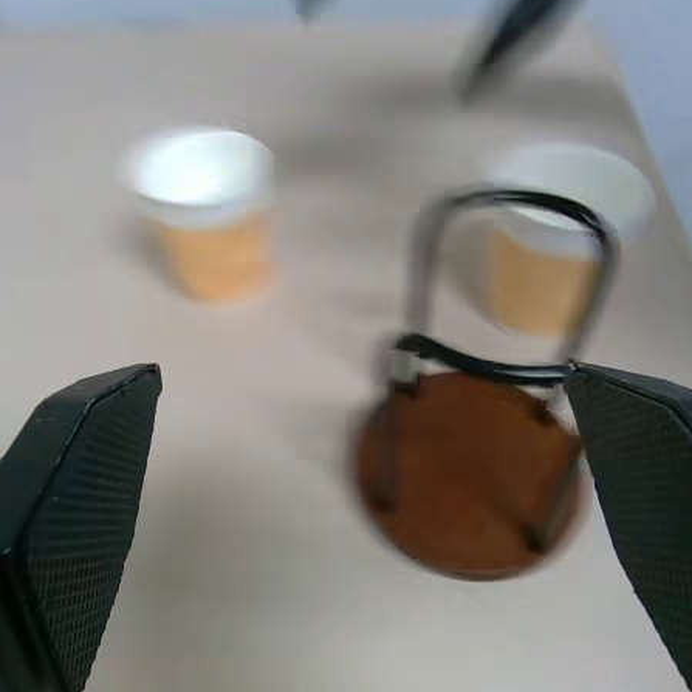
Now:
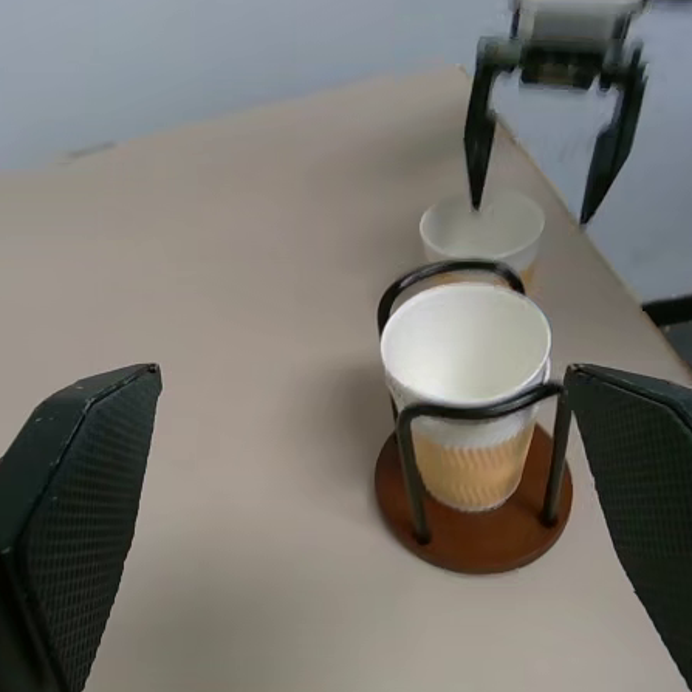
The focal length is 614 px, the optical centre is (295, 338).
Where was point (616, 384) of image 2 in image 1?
on the gripper
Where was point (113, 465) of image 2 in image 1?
on the gripper
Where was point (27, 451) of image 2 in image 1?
on the gripper
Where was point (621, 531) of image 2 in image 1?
on the gripper
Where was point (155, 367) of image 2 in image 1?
on the gripper
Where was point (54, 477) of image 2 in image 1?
on the gripper
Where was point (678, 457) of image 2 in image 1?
on the gripper
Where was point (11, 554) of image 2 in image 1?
on the gripper
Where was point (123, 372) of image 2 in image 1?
on the gripper
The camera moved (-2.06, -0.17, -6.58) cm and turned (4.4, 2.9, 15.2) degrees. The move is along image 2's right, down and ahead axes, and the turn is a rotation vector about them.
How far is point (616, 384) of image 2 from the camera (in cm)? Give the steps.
In image 1: it moves with the camera, so can't triangulate
Estimated depth ≈ 8.9 cm
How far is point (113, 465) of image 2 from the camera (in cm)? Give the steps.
In image 1: it moves with the camera, so can't triangulate
Estimated depth ≈ 8.1 cm
